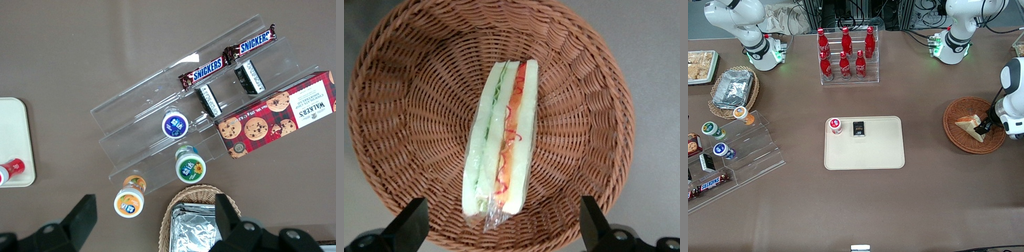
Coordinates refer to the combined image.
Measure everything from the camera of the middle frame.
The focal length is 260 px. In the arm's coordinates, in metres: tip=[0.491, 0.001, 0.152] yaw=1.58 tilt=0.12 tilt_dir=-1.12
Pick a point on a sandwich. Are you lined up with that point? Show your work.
Sandwich: pixel (501, 138)
Going straight down, the gripper lands at: (528, 172)
Gap right in the image: about -0.023 m
Gap up in the image: about 0.023 m
Image right, in the arm's axes = (cos(yaw), sin(yaw)) = (cos(1.58), sin(1.58)) = (-0.009, 1.000)
Image up, in the arm's axes = (-sin(yaw), cos(yaw)) = (-1.000, -0.009)
Move = gap right * image right + gap up * image up = -0.023 * (-0.009, 1.000) + 0.023 * (-1.000, -0.009) = (-0.023, -0.023) m
New position = tip + move = (0.491, 0.001) + (-0.023, -0.023) = (0.468, -0.022) m
Distance to move = sqrt((-0.023)^2 + (-0.023)^2) = 0.033 m
Lined up (within 0.02 m)? 0.033 >= 0.02, so no
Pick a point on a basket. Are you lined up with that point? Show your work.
Basket: pixel (394, 87)
Going straight down, the gripper lands at: (528, 172)
Gap right in the image: about -0.159 m
Gap up in the image: about 0.058 m
Image right, in the arm's axes = (cos(yaw), sin(yaw)) = (cos(1.58), sin(1.58)) = (-0.009, 1.000)
Image up, in the arm's axes = (-sin(yaw), cos(yaw)) = (-1.000, -0.009)
Move = gap right * image right + gap up * image up = -0.159 * (-0.009, 1.000) + 0.058 * (-1.000, -0.009) = (-0.057, -0.160) m
New position = tip + move = (0.491, 0.001) + (-0.057, -0.160) = (0.434, -0.159) m
Distance to move = sqrt((-0.057)^2 + (-0.160)^2) = 0.170 m
Lined up (within 0.02 m)? 0.170 >= 0.02, so no
